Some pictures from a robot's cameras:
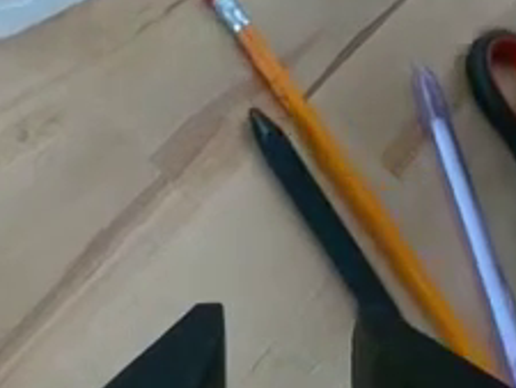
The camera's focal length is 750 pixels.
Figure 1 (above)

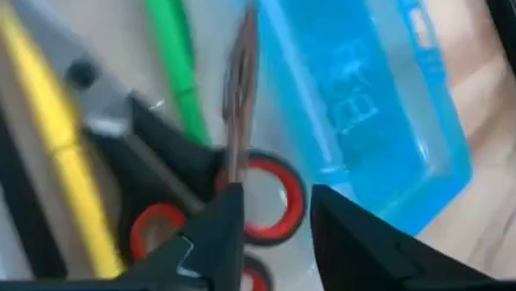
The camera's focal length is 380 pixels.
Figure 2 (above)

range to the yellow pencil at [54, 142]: 142 mm
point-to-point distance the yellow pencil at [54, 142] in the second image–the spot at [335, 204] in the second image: 110 mm
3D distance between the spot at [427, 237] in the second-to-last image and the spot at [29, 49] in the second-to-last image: 159 mm
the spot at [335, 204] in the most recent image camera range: 91 mm
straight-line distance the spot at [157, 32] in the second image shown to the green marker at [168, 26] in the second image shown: 8 mm
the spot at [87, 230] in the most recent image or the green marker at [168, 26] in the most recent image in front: The spot at [87, 230] in the most recent image
